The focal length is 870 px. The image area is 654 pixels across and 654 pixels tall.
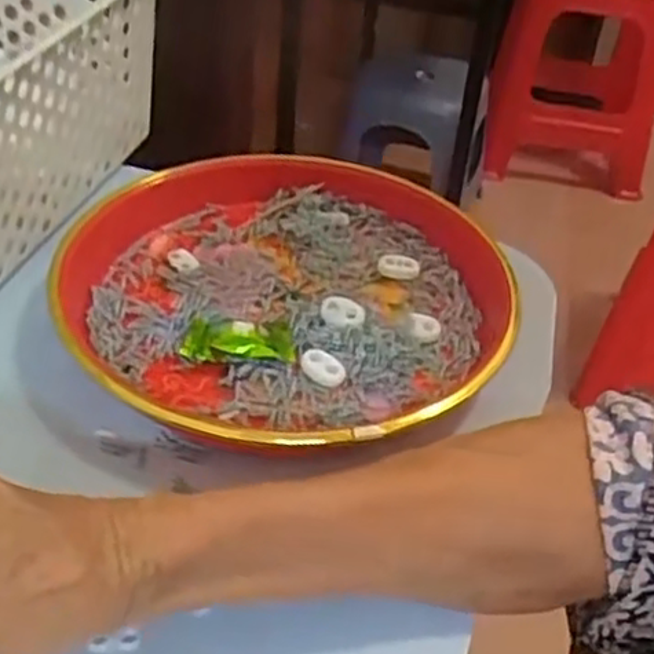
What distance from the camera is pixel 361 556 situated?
29.1 centimetres

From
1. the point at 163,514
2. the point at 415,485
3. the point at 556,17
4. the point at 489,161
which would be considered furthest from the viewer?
the point at 489,161

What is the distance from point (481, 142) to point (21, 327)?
2025 mm

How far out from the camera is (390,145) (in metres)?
2.136

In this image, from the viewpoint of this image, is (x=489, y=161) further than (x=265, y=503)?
Yes

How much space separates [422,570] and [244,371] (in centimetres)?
14.4

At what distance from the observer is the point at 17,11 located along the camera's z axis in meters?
0.583

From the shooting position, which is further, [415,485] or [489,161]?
[489,161]

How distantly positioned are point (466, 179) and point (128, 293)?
202.5cm

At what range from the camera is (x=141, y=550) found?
26.2 cm

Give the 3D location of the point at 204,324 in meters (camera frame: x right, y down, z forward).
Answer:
(-0.058, -0.001, 0.420)

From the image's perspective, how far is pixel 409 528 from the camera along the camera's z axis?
0.295 m

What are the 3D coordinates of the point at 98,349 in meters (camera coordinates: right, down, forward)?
(-0.105, 0.010, 0.412)

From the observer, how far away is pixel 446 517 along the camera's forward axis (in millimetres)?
299

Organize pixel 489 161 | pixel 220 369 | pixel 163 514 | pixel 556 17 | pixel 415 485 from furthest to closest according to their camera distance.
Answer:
pixel 489 161 > pixel 556 17 > pixel 220 369 > pixel 415 485 > pixel 163 514

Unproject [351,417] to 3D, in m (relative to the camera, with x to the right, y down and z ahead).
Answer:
(0.011, 0.041, 0.390)

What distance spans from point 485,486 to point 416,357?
0.403 ft

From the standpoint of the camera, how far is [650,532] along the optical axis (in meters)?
0.306

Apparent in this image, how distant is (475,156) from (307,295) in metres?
1.966

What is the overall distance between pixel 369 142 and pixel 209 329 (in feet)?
5.817

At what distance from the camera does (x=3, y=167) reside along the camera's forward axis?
0.423 metres

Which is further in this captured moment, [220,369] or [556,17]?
[556,17]

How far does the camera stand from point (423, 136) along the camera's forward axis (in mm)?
2121
